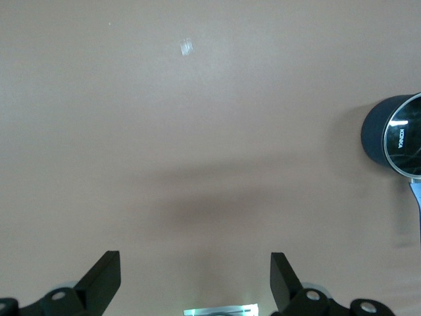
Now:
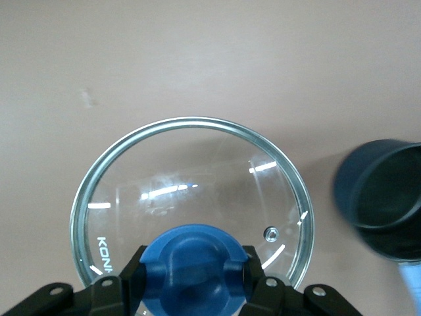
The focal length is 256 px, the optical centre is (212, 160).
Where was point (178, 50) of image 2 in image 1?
[261, 14]
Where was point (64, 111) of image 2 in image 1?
[165, 55]
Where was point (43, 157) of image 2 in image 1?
[143, 91]
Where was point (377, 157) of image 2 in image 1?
[402, 99]
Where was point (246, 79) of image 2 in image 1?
[308, 41]
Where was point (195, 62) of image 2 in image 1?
[272, 25]
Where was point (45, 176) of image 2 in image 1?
[142, 107]
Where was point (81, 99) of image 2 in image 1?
[181, 46]
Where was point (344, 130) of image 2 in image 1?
[375, 85]
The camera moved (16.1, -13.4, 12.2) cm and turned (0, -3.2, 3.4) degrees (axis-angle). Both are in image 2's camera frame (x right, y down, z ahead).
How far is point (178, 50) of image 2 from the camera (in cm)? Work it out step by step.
Same point in image 1: (261, 14)
Lens distortion: small
Without the rotation = (261, 14) rotated by (0, 3.2, -3.4) degrees = (267, 9)
Shift in x = 267 − 178 = 89 px
Pixels from centre = 267 − 212 = 55 px
Depth = (focal length × move right − pixels from centre × move ahead) / shift = (256 × 16.1 − 55 × 12.2) / 89 = (4121.6 − 671) / 89 = 3450.6 / 89 = 38.8 cm
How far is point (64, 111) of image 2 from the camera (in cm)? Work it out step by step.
Same point in image 1: (165, 55)
Lens distortion: small
Without the rotation = (165, 55) rotated by (0, 3.2, -3.4) degrees = (174, 58)
Shift in x = 174 − 64 = 110 px
Pixels from centre = 174 − 212 = -38 px
Depth = (focal length × move right − pixels from centre × move ahead) / shift = (256 × 16.1 − (-38) × 12.2) / 110 = (4121.6 − (-463.6)) / 110 = 4585.2 / 110 = 41.7 cm
